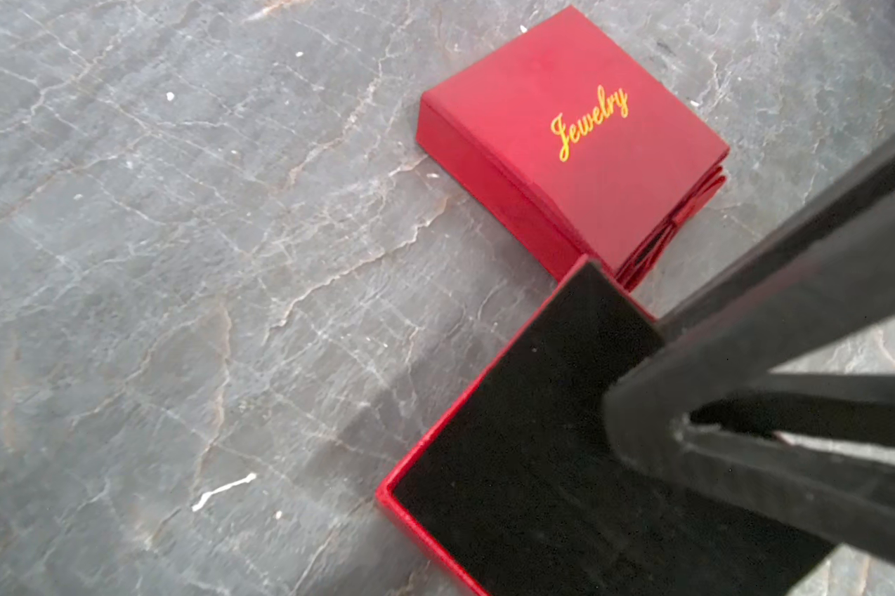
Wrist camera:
- Could you tell me the width of the red textured jewelry box @ 566,139? A rough figure will do.
- 88 mm.
